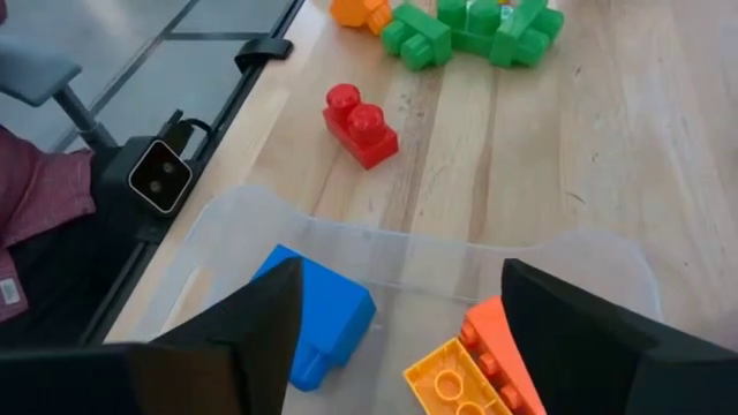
**Question:** Looking at this photo, is the red brick seen at (360, 125) farther from the camera than the blue brick seen at (323, 317)?
**Answer:** Yep

